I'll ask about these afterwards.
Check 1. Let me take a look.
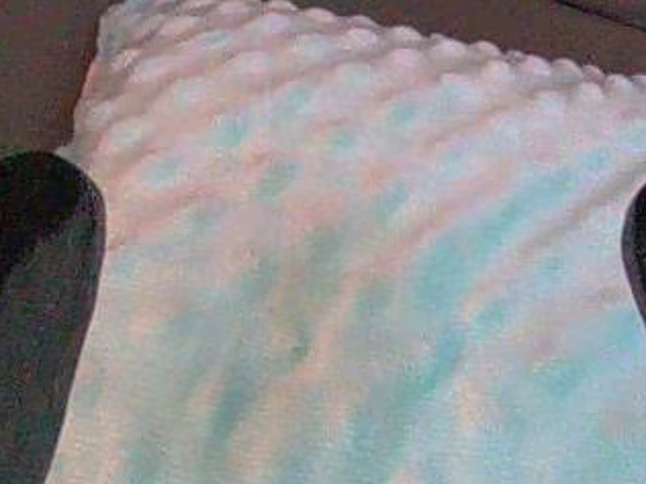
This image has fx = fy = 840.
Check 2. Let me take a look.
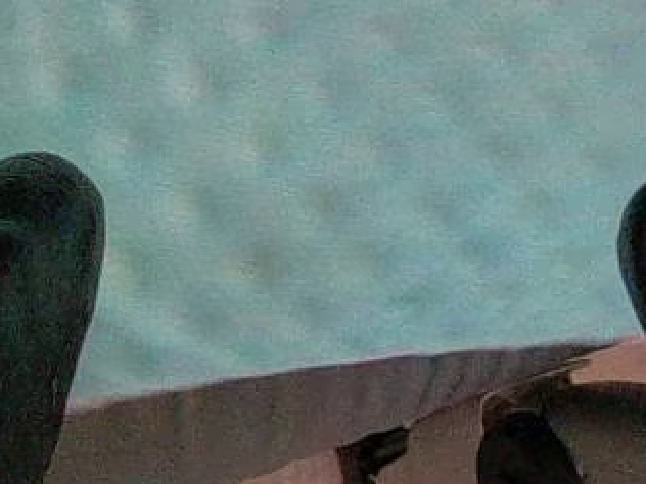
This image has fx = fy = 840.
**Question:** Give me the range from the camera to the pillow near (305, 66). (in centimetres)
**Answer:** 15.0 centimeters

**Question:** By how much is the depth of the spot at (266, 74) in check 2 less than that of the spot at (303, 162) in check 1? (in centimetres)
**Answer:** 6.1 centimeters

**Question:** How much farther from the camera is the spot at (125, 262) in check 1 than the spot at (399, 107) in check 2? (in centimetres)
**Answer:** 2.6 centimeters

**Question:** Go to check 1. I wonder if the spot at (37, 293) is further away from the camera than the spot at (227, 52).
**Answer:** nope

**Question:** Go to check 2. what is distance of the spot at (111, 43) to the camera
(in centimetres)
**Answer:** 14.0 centimeters

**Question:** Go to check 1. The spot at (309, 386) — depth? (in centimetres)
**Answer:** 17.6 centimeters

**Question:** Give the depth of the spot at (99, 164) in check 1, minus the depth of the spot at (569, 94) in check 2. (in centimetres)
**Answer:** 3.6 centimeters

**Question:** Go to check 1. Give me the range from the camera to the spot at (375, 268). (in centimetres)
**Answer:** 19.5 centimeters

